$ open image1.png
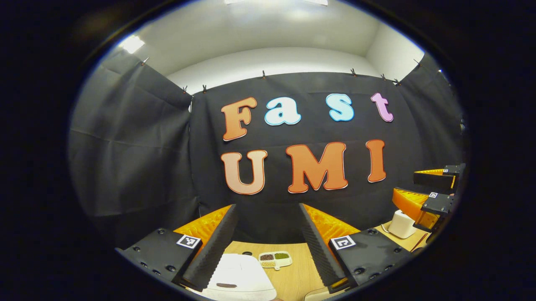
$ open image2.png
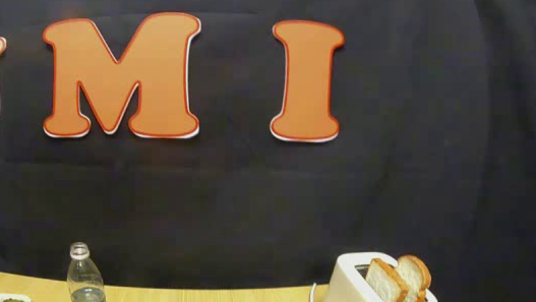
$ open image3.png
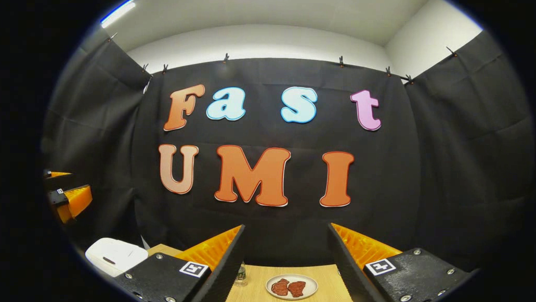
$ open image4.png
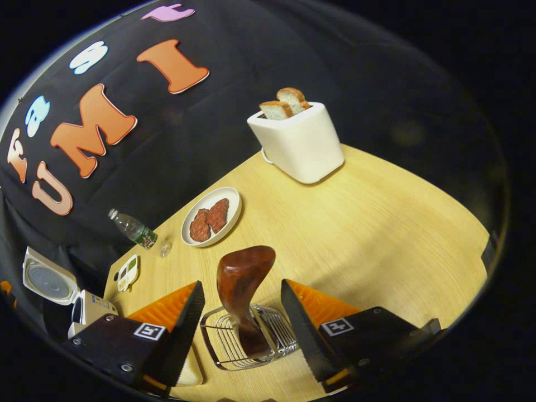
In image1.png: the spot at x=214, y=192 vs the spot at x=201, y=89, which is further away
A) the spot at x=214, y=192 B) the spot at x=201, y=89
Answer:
B)
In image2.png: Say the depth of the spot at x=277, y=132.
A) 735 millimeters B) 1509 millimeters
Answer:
A)
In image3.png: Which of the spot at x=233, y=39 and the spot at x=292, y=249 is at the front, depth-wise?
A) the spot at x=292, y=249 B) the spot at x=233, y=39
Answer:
A)
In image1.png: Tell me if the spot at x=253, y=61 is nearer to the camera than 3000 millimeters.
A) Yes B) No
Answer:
A)
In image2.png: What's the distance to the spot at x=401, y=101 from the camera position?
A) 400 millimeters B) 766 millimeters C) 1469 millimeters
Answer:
B)
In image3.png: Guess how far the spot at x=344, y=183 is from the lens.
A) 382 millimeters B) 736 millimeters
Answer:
B)
